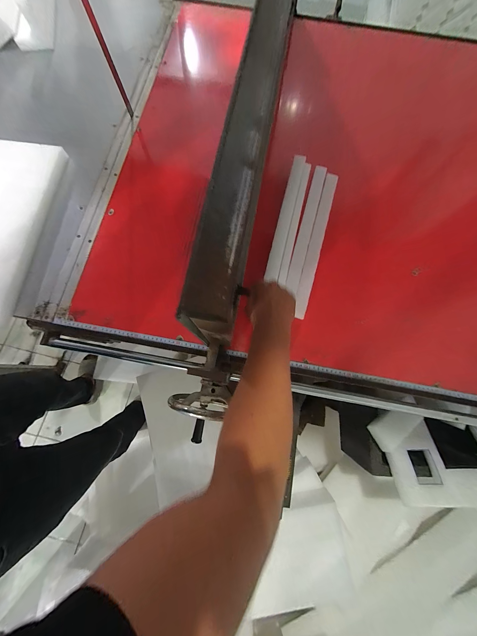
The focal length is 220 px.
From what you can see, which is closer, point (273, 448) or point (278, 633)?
point (273, 448)

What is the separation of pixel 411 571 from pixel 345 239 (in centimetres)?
115.6

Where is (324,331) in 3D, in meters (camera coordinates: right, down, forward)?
(0.206, 0.030, 0.535)

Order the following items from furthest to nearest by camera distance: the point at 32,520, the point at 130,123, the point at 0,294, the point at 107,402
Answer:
1. the point at 107,402
2. the point at 130,123
3. the point at 0,294
4. the point at 32,520

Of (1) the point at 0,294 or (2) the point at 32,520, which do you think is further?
(1) the point at 0,294

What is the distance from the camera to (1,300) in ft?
1.785

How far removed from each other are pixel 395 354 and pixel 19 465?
0.851 metres

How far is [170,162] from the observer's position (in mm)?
655

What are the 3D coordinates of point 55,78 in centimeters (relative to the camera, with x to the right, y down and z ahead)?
(-58.9, -77.5, 72.3)

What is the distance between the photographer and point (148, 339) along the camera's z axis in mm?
526

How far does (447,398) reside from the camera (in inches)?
19.80

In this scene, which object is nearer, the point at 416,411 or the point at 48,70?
the point at 416,411

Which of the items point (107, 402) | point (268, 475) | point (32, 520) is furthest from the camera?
point (107, 402)

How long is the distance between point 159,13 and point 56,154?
72.4cm

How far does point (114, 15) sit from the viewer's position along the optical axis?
85.6cm

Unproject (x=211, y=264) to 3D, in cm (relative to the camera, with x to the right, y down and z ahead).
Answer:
(-2.9, -5.8, 24.0)

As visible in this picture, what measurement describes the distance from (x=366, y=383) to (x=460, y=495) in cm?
41.6

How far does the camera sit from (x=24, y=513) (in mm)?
444

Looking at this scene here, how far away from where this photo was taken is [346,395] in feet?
1.716

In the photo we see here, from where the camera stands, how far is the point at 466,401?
50.3 centimetres

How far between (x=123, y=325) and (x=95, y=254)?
212 millimetres

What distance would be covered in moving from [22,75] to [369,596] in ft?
6.835

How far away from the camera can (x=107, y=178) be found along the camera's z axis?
628mm
